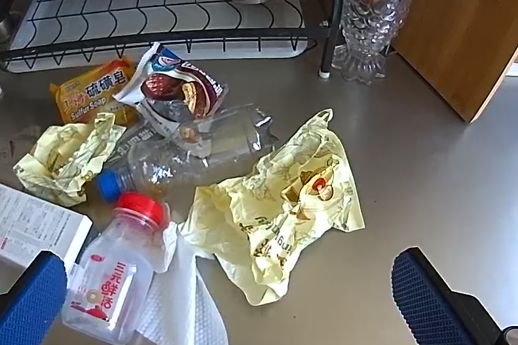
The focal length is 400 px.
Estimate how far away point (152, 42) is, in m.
0.383
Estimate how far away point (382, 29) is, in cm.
37.0
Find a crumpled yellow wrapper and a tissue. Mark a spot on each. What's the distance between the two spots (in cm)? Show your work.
Crumpled yellow wrapper: at (279, 217), depth ≈ 28.8 cm
Tissue: at (187, 318), depth ≈ 29.9 cm
Gap across the image ≈ 11.0 cm
Depth gap = 29.9 - 28.8 = 1.1 cm
Distance = sqrt(gap across the image^2 + depth gap^2) = sqrt(11.0^2 + 1.1^2) = 11.1 cm
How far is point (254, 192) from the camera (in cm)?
31.6
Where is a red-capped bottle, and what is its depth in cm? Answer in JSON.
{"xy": [112, 270], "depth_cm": 27.5}
